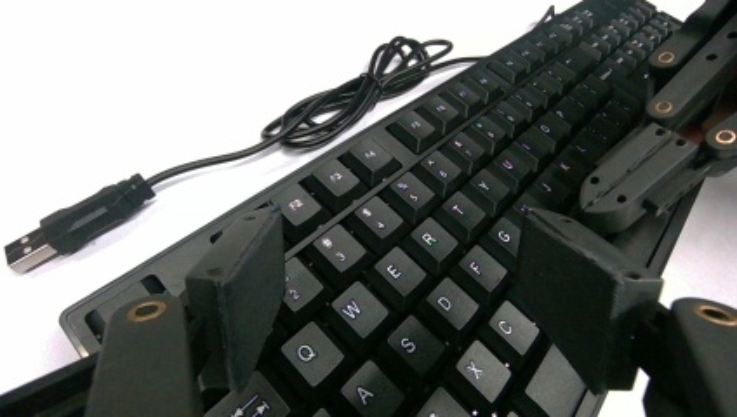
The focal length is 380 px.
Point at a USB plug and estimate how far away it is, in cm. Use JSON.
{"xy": [80, 221], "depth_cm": 12.6}
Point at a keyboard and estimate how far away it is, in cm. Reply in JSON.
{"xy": [405, 337], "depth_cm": 11.3}
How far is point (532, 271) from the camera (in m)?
0.09
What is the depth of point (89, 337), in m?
0.10
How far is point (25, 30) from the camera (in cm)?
18.8
